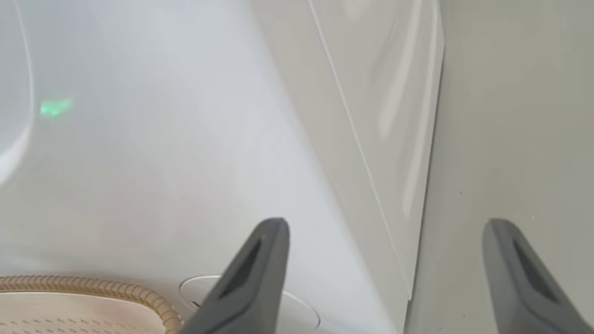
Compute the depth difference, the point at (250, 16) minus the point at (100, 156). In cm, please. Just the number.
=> -8.5
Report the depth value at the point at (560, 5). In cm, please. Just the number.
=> 64.8
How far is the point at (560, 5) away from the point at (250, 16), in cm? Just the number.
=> 62.8
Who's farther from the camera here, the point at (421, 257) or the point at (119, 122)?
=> point at (421, 257)
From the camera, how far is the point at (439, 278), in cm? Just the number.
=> 42.3
